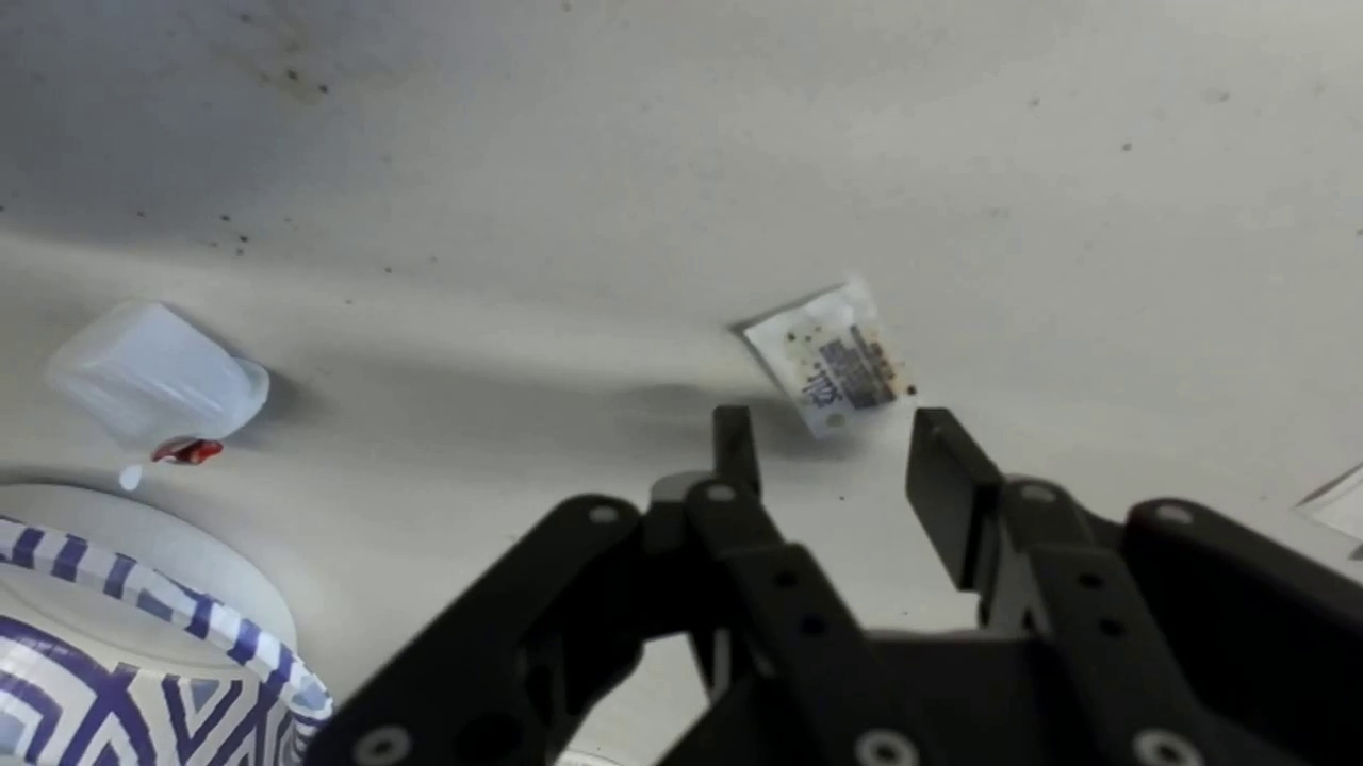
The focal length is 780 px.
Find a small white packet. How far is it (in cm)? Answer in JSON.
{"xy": [825, 356], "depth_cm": 17.0}
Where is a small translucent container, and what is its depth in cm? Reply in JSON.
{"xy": [160, 373], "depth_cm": 16.7}
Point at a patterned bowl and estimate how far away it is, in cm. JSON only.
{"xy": [140, 648], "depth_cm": 27.5}
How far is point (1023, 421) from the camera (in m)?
0.18
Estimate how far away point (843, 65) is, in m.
0.13
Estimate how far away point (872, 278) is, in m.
0.16
